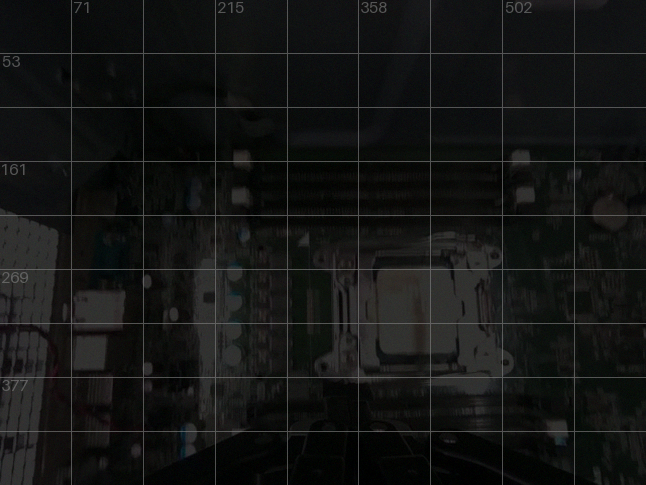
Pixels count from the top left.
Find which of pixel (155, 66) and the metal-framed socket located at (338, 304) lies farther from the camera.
the metal-framed socket located at (338, 304)
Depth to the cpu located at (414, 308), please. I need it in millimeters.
205 millimeters
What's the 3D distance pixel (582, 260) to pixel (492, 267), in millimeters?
53 millimeters
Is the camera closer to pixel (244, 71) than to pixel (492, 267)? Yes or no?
yes
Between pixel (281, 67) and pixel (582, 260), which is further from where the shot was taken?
pixel (582, 260)
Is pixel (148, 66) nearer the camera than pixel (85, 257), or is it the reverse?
pixel (148, 66)
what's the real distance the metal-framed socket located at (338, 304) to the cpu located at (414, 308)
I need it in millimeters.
39 millimeters
